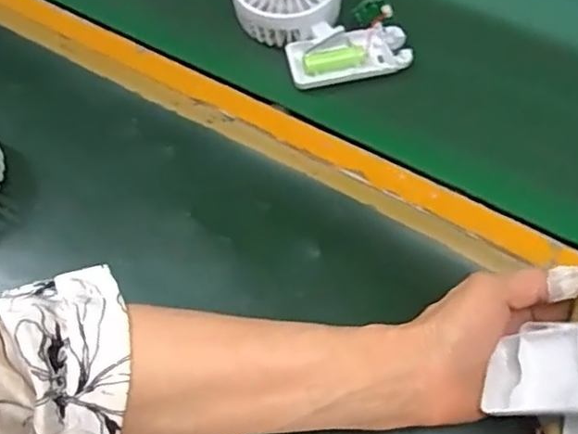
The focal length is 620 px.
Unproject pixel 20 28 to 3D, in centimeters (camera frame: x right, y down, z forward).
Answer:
(-23.3, -16.2, 54.8)

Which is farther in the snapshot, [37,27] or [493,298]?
[37,27]

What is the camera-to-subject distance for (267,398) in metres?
0.312

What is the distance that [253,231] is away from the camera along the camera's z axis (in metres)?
0.430

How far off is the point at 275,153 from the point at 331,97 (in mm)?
82

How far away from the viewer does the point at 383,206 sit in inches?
17.16

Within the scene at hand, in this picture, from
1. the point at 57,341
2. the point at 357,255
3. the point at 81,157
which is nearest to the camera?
the point at 57,341

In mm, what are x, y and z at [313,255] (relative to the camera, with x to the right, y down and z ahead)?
(16, 27, 418)

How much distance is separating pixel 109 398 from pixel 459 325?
0.179 metres

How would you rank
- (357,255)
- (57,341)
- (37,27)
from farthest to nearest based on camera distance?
(37,27) > (357,255) > (57,341)

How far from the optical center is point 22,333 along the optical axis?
28.0cm

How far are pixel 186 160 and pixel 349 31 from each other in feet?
0.572

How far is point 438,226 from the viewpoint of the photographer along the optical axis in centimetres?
42.6

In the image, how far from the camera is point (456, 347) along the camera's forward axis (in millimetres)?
311

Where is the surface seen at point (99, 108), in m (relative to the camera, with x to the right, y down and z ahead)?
(-0.150, -0.085, 0.497)

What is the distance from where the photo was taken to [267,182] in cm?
44.9

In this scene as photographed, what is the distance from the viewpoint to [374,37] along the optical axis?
1.692 feet

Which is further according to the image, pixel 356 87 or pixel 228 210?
pixel 356 87

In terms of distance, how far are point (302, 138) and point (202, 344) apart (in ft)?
0.674

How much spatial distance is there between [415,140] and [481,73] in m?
0.073

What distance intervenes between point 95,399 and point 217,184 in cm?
19.7

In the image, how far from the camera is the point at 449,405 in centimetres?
31.7

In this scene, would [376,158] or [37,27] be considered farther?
[37,27]
